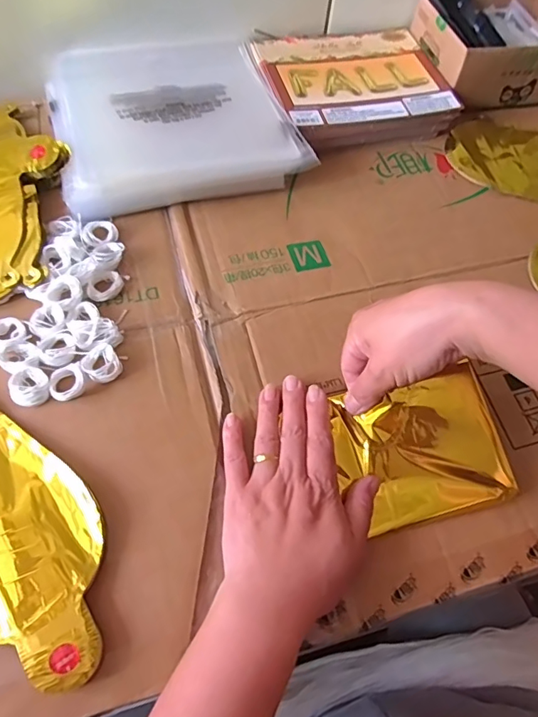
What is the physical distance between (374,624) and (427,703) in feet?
0.527

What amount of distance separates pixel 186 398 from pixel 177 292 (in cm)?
10.1

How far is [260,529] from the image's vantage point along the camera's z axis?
0.306 m

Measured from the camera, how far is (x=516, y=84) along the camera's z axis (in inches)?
22.11

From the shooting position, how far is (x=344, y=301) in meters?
0.427

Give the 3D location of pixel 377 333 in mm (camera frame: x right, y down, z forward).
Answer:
(71, -17, 320)

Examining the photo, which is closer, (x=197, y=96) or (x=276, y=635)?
(x=276, y=635)

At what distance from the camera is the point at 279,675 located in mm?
259

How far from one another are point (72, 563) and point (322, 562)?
15.7 centimetres

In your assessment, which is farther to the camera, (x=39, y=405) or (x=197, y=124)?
(x=197, y=124)

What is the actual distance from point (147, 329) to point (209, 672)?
249mm

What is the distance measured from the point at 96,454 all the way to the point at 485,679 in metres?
0.416

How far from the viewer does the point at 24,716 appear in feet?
0.916

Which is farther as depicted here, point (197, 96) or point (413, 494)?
point (197, 96)

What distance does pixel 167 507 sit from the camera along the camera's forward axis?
0.334m

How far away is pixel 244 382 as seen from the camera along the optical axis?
0.387m

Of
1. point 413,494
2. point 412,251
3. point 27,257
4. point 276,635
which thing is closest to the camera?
point 276,635

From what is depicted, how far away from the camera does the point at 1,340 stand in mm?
380

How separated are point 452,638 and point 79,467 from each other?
0.400 meters

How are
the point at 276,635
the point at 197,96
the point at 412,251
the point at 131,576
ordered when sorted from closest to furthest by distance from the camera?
the point at 276,635, the point at 131,576, the point at 412,251, the point at 197,96

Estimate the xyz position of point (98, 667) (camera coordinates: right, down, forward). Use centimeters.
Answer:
(-10.1, 18.2, 28.7)

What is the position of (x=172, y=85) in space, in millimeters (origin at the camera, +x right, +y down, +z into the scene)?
(-103, -294, 525)

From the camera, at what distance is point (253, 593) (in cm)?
27.8
